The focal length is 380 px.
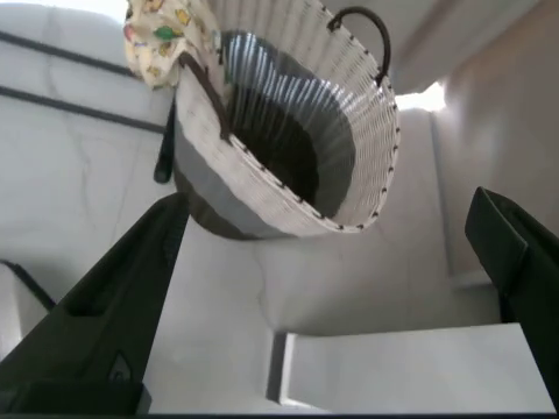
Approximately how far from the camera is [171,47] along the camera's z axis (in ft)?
1.816

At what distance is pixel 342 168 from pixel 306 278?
35.1 centimetres

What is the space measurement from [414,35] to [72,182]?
0.993 metres

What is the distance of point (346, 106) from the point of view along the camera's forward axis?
31.05 inches

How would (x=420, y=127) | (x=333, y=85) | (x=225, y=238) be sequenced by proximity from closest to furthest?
1. (x=333, y=85)
2. (x=225, y=238)
3. (x=420, y=127)

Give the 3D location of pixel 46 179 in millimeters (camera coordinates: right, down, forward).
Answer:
(-527, -67, 876)

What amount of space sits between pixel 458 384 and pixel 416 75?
3.629 ft

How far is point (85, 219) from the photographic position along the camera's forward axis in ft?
2.892

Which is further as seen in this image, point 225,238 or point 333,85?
point 225,238

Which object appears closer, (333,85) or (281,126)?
(333,85)

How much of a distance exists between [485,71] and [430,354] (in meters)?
1.127

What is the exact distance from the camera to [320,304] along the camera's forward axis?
101.3cm

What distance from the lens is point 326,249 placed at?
106.8cm

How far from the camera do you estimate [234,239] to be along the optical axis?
0.958m

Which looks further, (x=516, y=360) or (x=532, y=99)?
(x=532, y=99)

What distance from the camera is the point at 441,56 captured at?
116.8cm

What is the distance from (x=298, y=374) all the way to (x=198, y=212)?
16.56 inches

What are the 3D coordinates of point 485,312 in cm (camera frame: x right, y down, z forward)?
(66.8, 33.5, 118.8)

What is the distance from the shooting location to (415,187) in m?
1.252

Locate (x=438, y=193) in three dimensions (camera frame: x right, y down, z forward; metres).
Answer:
(0.555, -0.056, 1.289)

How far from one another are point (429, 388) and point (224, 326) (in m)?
0.592

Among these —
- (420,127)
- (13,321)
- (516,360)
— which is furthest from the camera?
(420,127)

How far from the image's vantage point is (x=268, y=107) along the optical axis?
3.167 ft
